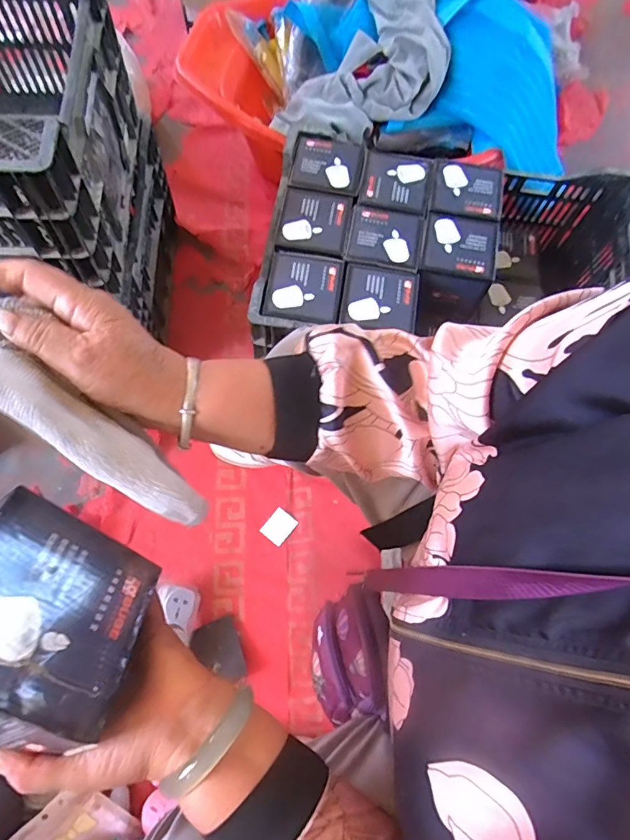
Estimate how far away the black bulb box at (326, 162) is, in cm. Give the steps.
Edges: (292, 161), (361, 173)
Actual size ≈ 12.1 cm
Apparent size = √((361 − 292)² + (173 − 161)²) = 70 px
Focal length ≈ 470 px
Distance = focal length × actual size ÷ apparent size = 470 × 12.1 ÷ 70 = 81.2 cm
